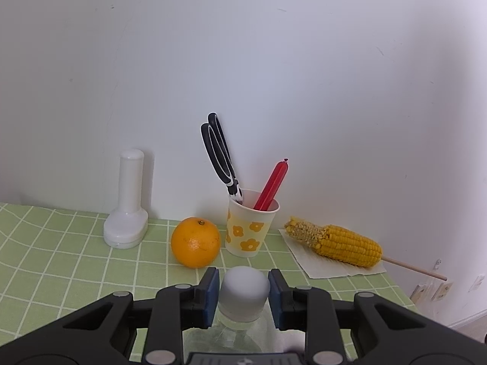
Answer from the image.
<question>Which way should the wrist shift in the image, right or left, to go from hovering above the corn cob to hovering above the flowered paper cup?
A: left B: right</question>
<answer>A: left</answer>
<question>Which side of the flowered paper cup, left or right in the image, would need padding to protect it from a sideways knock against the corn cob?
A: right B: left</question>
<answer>A: right</answer>
